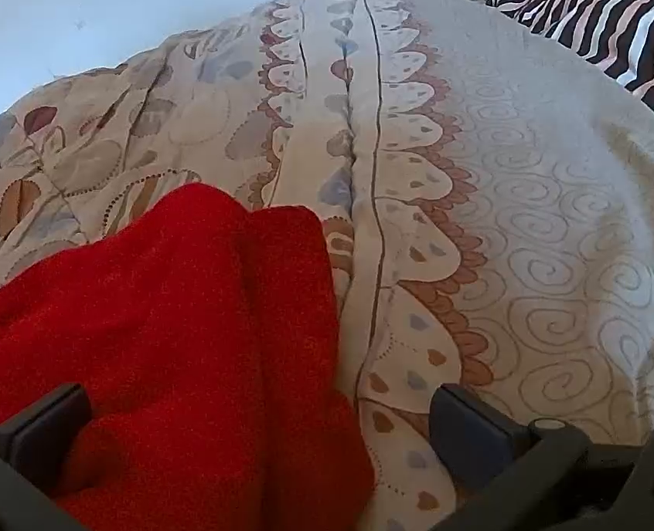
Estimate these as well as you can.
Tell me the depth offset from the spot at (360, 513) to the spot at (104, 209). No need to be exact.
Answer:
29cm.
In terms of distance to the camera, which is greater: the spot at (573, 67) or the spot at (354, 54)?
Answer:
The spot at (354, 54).
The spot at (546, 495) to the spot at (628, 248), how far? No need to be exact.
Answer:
13cm.
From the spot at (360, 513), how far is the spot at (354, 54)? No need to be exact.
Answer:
38cm.
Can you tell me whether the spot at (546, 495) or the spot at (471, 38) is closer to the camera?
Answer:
The spot at (546, 495).
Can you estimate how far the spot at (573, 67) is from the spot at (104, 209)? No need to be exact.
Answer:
35cm.
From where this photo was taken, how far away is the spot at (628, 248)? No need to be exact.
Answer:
17cm.
